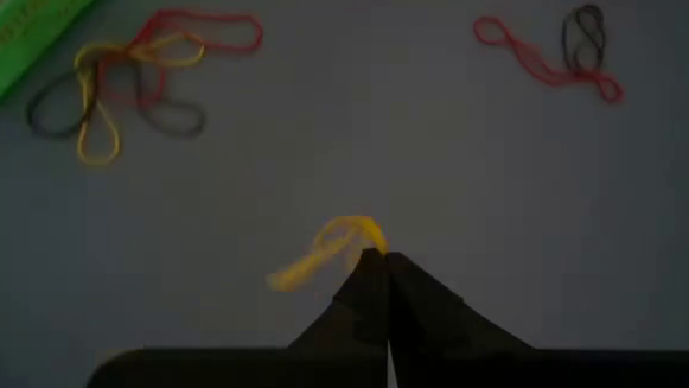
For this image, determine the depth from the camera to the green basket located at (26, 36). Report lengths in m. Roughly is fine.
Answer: 0.25
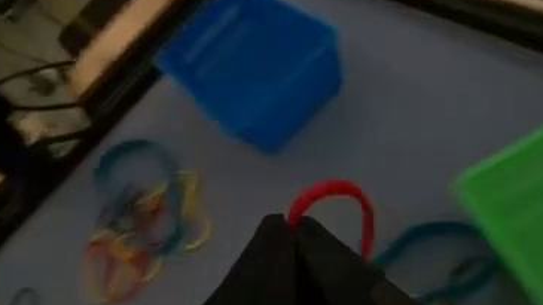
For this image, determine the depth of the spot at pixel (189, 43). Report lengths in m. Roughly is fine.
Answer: 0.46
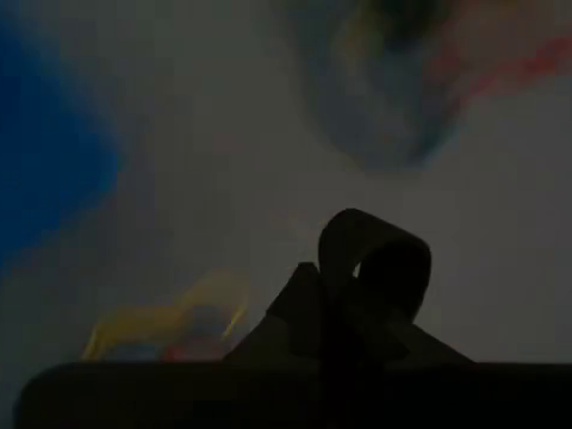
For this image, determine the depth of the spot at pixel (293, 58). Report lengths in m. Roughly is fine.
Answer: 0.23
